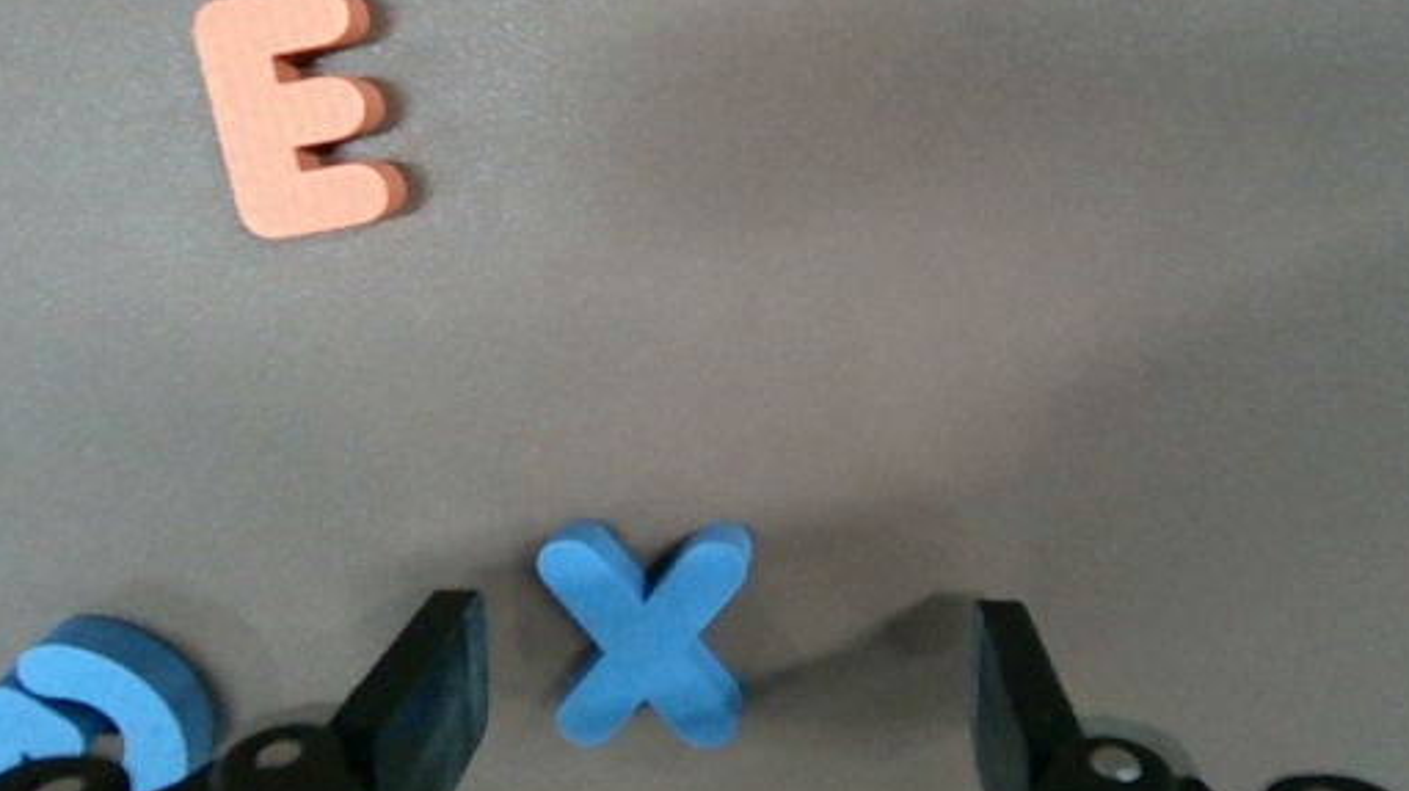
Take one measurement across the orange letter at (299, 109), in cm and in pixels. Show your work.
Real size ≈ 2.1 cm
Edge pixels: (217, 127), (378, 92)
Apparent size = sqrt((378 - 217)^2 + (127 - 92)^2) = 165 px
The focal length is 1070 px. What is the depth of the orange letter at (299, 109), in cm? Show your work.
Distance = focal length * real size / apparent size = 1070 * 2.1 / 165 = 13.6 cm
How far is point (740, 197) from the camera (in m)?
0.15
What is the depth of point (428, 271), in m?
0.15
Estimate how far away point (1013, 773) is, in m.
0.13
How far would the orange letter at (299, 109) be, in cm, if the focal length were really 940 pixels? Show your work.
Distance = focal length * real size / apparent size = 940 * 2.1 / 165 = 12.0 cm
